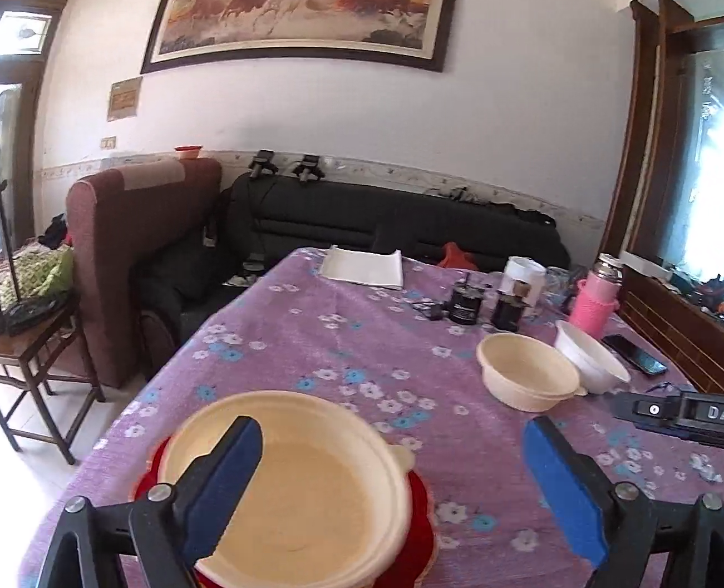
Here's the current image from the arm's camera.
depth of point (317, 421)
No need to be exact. The camera is 0.23 m from point (317, 421).
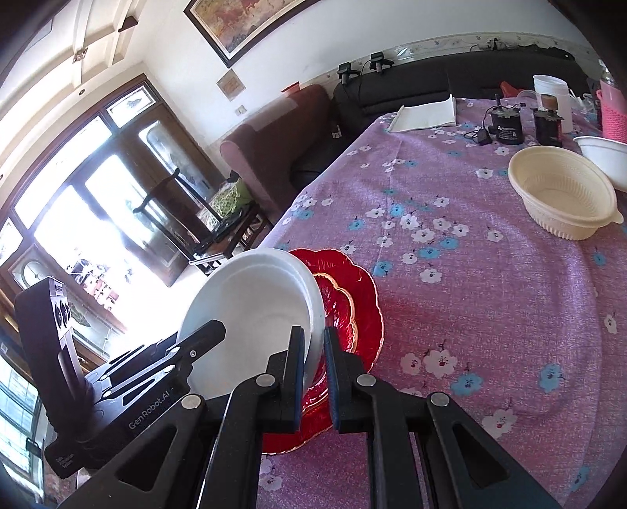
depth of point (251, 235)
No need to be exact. The camera is 1.42 m from point (251, 235).
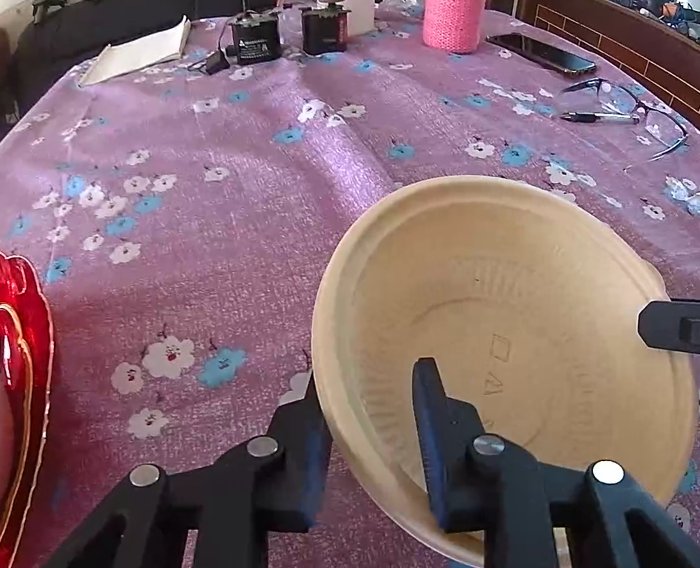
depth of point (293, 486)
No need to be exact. The camera is 0.07 m from point (293, 486).
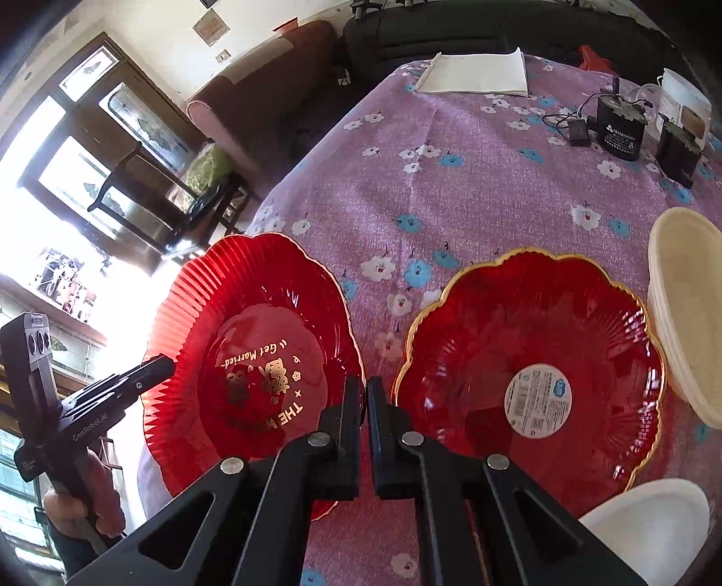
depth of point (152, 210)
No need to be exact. The camera is 1.06 m from point (152, 210).
